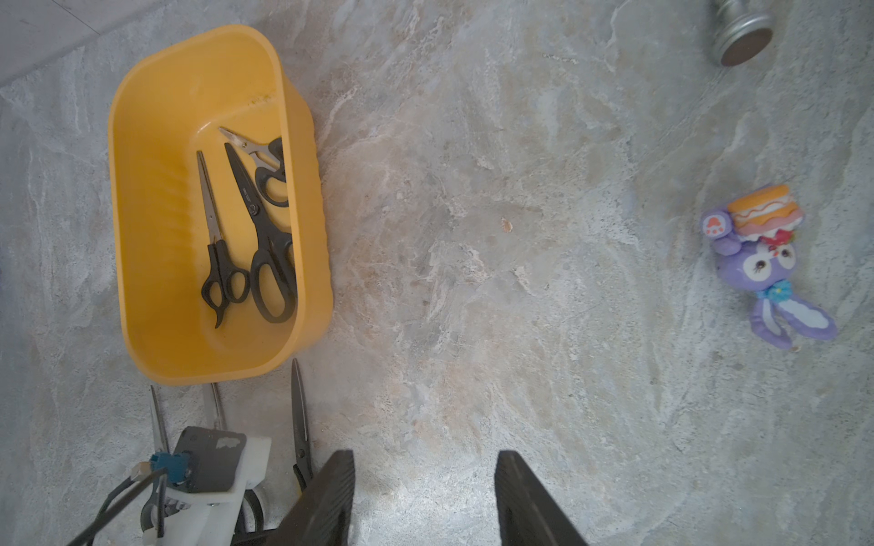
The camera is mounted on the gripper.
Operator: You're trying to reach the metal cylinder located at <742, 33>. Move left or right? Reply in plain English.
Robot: Relative to the gripper, the metal cylinder located at <742, 33> is on the right.
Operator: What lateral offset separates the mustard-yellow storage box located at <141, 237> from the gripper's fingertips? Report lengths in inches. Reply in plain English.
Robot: Compared with the fingertips, the mustard-yellow storage box located at <141, 237> sits off to the side by 9.7 inches left.
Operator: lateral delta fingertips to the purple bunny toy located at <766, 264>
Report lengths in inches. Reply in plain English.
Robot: The TCP must translate sideways to align with the purple bunny toy located at <766, 264>, by 8.1 inches right.
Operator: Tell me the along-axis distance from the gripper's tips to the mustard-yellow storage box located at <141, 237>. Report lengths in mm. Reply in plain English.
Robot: To be level with the mustard-yellow storage box located at <141, 237>, the gripper must still advance 192 millimeters.
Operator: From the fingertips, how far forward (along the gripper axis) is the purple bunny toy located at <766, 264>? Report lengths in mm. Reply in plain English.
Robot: The approach-axis offset between the TCP and the purple bunny toy located at <766, 264> is 111 millimeters.
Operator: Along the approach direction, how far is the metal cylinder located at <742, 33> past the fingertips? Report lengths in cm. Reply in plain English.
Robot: The metal cylinder located at <742, 33> lies ahead of the gripper tips, along the gripper axis, by 17.9 centimeters.
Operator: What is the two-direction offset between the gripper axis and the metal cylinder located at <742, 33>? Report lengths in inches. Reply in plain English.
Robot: In the gripper's frame, pointing the fingers straight at the metal cylinder located at <742, 33> calls for a shift of 7.8 inches right and 5.4 inches up.
